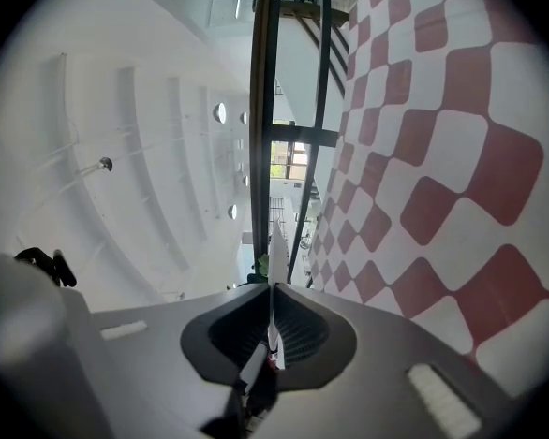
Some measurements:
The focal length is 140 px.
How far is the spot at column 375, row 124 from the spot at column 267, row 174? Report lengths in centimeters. The distance is about 42.3 centimeters.
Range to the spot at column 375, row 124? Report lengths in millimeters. Estimated at 238 millimeters.
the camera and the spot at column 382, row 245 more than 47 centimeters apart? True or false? false
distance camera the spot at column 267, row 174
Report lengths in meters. Approximately 0.578 meters.
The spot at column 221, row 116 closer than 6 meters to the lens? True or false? true
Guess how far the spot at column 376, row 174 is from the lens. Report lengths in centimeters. The spot at column 376, row 174 sits about 25.6 centimeters away.
